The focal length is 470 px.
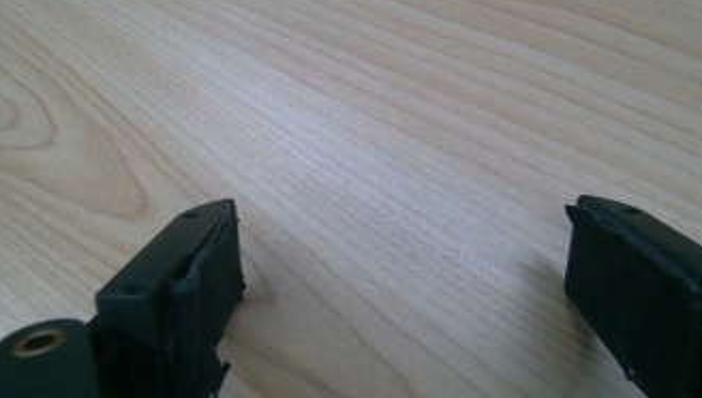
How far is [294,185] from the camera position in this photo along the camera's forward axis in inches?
5.20

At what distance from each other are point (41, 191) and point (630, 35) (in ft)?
0.62

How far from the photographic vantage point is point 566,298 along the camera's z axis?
0.12m

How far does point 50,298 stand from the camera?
0.12 metres

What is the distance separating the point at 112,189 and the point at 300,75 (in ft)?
0.21

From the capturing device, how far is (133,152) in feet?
0.45

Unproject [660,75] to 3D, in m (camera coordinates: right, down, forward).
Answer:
(0.097, -0.039, 0.142)

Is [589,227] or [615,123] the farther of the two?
[615,123]

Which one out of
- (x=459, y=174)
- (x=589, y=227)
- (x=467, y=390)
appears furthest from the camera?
(x=459, y=174)

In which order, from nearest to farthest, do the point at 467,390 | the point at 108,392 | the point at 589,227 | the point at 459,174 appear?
the point at 108,392 < the point at 589,227 < the point at 467,390 < the point at 459,174

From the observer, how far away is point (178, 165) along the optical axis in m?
0.14

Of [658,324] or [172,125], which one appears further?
[172,125]

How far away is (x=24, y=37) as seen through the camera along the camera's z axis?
15.7cm

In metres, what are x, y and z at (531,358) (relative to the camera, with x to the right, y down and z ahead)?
(0.044, 0.039, 0.112)

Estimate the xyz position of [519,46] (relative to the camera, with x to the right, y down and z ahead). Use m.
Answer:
(0.055, -0.050, 0.148)

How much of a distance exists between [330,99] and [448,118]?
0.119 feet

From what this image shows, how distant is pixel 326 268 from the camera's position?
122 mm

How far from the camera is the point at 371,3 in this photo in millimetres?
158

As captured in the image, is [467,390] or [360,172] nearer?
[467,390]

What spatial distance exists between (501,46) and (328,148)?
6.7 centimetres

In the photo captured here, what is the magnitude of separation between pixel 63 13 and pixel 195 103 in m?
0.06

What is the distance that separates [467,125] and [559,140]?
2.7 cm

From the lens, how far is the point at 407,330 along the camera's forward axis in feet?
0.38
